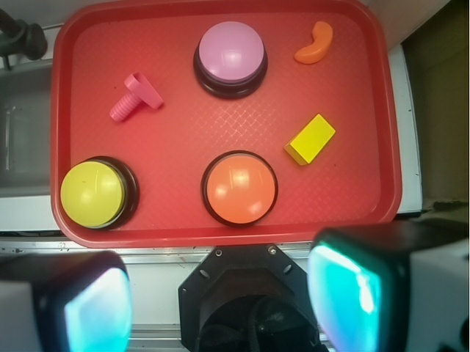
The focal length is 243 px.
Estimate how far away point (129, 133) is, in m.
0.289
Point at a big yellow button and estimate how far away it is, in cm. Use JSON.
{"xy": [92, 195], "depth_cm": 24.7}
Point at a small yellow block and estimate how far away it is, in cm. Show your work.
Location: (311, 138)
Endpoints: (301, 131), (320, 150)
Apparent size = √((320 - 301)² + (150 - 131)²) = 27 px
Real size ≈ 3.1 cm
Depth = focal length · real size / apparent size = 243 · 3.1 / 27 = 27.9 cm
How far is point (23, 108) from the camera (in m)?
0.294
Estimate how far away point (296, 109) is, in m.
0.292
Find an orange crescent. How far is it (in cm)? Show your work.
Location: (315, 44)
Endpoints: (303, 63), (329, 25)
Apparent size = √((329 - 303)² + (63 - 25)²) = 46 px
Real size ≈ 5.7 cm
Depth = focal length · real size / apparent size = 243 · 5.7 / 46 = 30.1 cm
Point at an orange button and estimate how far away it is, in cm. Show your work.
Location: (239, 188)
Endpoints: (202, 189), (277, 189)
Apparent size = 277 - 202 = 75 px
Real size ≈ 7.9 cm
Depth = focal length · real size / apparent size = 243 · 7.9 / 75 = 25.6 cm
